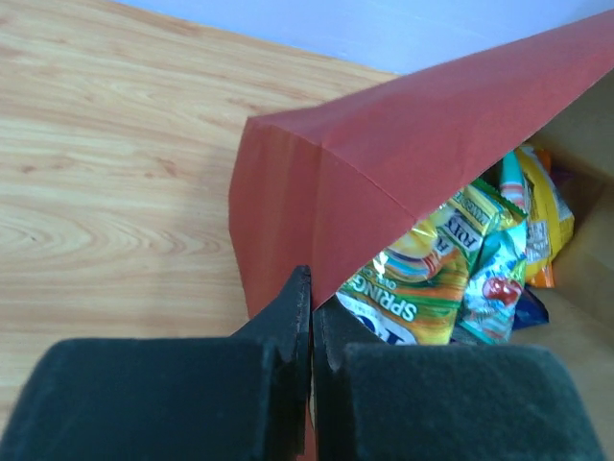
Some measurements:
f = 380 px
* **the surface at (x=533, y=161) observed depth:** 0.256 m
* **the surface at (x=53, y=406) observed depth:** 0.031 m
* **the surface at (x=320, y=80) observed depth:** 0.494 m
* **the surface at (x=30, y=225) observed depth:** 0.296 m
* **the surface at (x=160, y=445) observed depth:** 0.029 m
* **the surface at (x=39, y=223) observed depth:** 0.299 m
